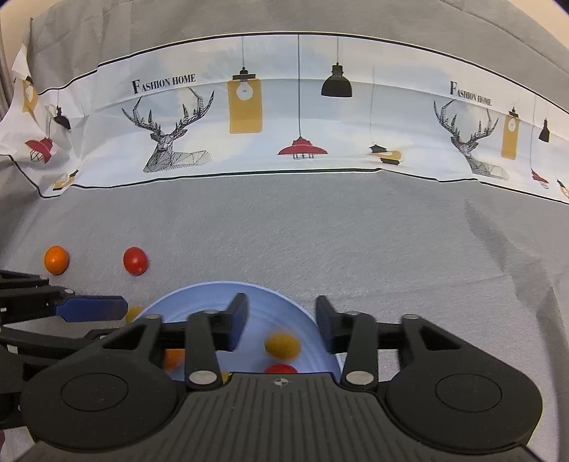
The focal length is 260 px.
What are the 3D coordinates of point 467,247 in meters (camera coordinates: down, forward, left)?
(0.012, 0.298, -0.252)

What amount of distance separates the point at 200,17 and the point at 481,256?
59.4 centimetres

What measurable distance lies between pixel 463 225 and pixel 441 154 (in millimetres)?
203

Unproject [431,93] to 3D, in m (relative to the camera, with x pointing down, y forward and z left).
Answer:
(-0.289, 0.413, -0.300)

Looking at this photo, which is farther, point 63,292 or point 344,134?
point 344,134

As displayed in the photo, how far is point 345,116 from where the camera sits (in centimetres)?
46.2

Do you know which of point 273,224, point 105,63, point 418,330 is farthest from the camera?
point 105,63

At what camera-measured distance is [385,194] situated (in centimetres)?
36.4

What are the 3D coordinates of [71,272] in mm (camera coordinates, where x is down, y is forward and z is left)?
(46, 275, 281)

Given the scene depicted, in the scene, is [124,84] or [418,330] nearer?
[418,330]

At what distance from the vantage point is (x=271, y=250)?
1.000 ft

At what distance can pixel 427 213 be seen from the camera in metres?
0.340

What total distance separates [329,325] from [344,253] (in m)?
0.207

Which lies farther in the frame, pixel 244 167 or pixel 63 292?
pixel 244 167

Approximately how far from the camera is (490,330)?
22.2 cm

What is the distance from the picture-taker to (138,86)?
0.405 meters

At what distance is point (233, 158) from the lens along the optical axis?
0.427 metres

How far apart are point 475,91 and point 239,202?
0.544 metres

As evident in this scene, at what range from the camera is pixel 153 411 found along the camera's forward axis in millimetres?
42

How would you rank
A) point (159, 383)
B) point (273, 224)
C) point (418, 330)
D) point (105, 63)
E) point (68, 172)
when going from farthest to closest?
1. point (68, 172)
2. point (105, 63)
3. point (273, 224)
4. point (418, 330)
5. point (159, 383)

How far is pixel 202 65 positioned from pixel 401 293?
48.7cm

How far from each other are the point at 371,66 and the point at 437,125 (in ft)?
0.617

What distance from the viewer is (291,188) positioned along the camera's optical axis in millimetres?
374
